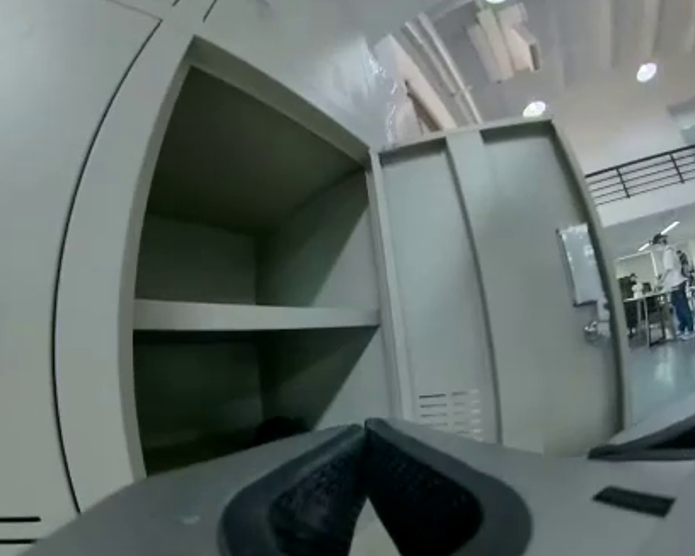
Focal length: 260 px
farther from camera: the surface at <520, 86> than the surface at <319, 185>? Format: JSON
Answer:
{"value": true}
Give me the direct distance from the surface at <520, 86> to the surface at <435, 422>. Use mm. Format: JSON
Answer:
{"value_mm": 5899}
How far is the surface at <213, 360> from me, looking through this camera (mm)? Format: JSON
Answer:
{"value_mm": 496}
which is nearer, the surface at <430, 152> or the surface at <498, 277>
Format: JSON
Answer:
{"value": "surface at <498, 277>"}
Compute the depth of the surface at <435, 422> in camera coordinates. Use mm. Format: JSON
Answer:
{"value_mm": 249}
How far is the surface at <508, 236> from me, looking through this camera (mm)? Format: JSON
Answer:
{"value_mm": 252}
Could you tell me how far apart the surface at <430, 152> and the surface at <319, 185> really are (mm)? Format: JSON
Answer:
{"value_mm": 193}
